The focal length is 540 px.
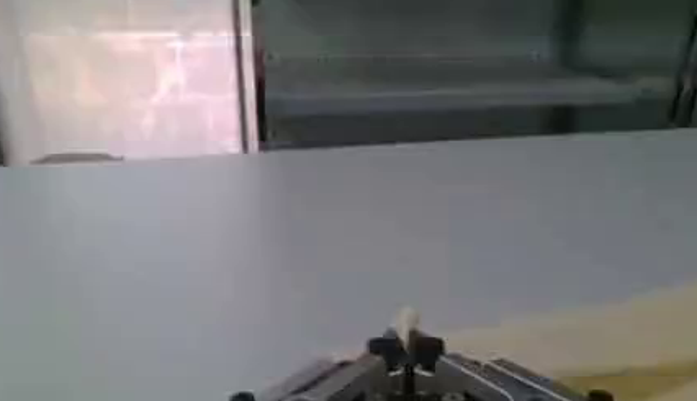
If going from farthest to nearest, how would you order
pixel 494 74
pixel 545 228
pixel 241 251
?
1. pixel 494 74
2. pixel 545 228
3. pixel 241 251

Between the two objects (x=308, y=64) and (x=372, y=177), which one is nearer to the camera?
(x=372, y=177)

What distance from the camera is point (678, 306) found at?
0.302m

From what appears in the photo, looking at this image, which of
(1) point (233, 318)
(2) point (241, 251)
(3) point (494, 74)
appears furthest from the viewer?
(3) point (494, 74)

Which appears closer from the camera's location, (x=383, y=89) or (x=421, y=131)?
(x=383, y=89)

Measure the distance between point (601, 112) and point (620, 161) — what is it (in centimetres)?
107.3

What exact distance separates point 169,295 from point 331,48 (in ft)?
3.912

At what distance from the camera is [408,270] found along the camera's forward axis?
0.341 m

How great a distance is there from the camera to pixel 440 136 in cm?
154.1

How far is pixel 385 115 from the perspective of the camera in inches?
58.47

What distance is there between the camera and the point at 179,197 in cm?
44.7

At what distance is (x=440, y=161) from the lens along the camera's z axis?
54.0 centimetres

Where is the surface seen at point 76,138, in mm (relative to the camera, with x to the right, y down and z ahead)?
(-767, -175, 1555)

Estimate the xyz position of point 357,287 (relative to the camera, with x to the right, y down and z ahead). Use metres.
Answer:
(0.006, 0.052, 0.322)

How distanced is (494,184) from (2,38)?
1.459 m

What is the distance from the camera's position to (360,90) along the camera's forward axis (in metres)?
1.133

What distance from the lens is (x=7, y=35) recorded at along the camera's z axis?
4.712 feet

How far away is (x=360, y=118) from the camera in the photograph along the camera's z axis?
1.479 m

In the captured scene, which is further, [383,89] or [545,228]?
[383,89]

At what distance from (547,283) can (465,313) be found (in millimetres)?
66

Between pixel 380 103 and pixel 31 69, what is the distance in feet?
3.248

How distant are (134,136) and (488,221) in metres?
1.379

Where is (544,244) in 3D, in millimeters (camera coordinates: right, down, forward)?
(139, 31, 376)
